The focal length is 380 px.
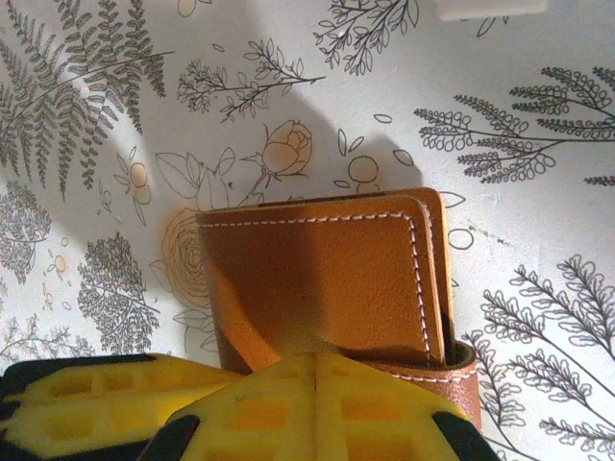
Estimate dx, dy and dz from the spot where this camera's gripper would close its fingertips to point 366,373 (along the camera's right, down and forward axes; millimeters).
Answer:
(11, -6, -15)

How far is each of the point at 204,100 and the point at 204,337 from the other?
0.090 metres

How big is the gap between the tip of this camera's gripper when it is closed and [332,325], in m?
0.012

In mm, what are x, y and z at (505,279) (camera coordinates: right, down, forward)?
(49, 12, 93)

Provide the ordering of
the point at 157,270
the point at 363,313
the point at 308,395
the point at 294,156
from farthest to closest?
the point at 157,270 → the point at 294,156 → the point at 363,313 → the point at 308,395

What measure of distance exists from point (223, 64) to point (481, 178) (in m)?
0.090

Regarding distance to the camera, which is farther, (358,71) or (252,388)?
(358,71)

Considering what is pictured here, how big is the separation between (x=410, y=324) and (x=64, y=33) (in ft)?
0.620

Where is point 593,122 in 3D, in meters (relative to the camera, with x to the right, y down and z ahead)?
(0.061, -0.023, 0.080)

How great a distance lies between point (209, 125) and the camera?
132 millimetres

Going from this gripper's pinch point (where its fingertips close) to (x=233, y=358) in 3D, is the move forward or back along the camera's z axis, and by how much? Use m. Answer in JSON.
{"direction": "forward", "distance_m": 0.030}

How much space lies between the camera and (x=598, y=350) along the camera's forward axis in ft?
0.280

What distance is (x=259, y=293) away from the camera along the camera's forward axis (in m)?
0.109

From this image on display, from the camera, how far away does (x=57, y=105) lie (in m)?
0.175

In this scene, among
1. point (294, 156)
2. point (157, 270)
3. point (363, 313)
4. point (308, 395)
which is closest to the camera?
point (308, 395)

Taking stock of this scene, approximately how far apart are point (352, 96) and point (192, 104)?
62mm

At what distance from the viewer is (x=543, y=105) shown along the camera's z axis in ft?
0.276

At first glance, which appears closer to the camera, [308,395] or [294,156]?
[308,395]

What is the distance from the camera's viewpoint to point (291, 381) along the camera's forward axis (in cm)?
7.6

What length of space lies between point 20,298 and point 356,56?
0.775 ft

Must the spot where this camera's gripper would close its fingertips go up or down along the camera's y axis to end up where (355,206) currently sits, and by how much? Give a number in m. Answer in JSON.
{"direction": "up", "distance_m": 0.041}

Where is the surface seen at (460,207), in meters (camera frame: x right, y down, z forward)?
(0.038, -0.006, 0.096)

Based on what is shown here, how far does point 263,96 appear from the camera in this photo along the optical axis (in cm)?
12.0

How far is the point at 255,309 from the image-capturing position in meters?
0.112

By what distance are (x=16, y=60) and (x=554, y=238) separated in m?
0.244

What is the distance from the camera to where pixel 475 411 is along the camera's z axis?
0.296 ft

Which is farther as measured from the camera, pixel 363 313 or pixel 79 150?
pixel 79 150
